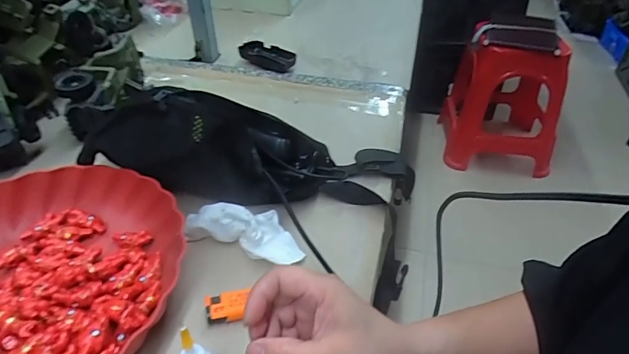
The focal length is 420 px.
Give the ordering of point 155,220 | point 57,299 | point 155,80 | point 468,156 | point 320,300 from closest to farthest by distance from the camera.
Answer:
point 320,300, point 57,299, point 155,220, point 155,80, point 468,156

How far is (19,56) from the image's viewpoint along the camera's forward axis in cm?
56.6

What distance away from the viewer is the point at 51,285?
0.359 meters

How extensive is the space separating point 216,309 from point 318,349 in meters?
0.112

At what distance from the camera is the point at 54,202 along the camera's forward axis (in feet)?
1.447

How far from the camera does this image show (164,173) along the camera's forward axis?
1.479 feet

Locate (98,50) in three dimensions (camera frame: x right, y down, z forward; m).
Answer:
(-0.309, -0.181, 0.603)

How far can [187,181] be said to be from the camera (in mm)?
456

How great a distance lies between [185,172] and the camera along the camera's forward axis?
1.446ft

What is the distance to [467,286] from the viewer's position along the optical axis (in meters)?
1.326

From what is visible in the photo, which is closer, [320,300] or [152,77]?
[320,300]

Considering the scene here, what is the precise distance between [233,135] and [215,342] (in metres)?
0.185

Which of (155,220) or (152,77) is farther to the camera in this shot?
(152,77)

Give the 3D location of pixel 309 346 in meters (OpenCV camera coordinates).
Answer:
(-0.003, 0.106, 0.268)

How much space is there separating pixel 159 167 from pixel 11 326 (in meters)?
0.190

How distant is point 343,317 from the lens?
0.902ft

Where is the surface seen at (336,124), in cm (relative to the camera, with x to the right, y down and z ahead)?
(3.4, -8.1, 65.4)

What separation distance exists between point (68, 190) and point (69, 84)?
0.161 m

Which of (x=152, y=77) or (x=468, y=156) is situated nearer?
(x=152, y=77)

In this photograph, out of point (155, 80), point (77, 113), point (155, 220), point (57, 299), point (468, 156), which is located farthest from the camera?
point (468, 156)

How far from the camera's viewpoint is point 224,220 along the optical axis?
1.330 ft

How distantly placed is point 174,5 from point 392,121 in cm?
66.6

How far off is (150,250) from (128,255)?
2.6cm
